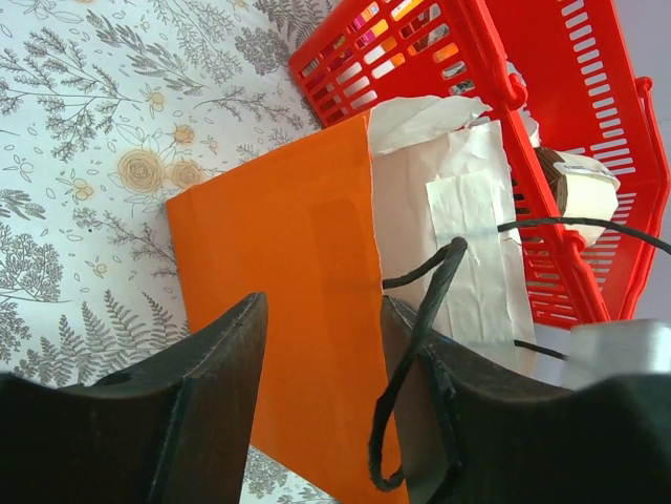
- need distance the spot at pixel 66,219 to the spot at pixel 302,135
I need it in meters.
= 0.260
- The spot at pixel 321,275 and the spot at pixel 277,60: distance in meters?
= 0.346
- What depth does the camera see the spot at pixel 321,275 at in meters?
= 0.210
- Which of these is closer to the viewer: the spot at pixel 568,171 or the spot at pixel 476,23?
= spot at pixel 476,23
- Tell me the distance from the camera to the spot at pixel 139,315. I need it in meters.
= 0.361
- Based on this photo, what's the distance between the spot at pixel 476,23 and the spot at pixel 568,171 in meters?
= 0.256
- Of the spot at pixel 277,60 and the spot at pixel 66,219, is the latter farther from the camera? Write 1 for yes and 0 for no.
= 0
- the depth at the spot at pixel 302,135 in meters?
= 0.478
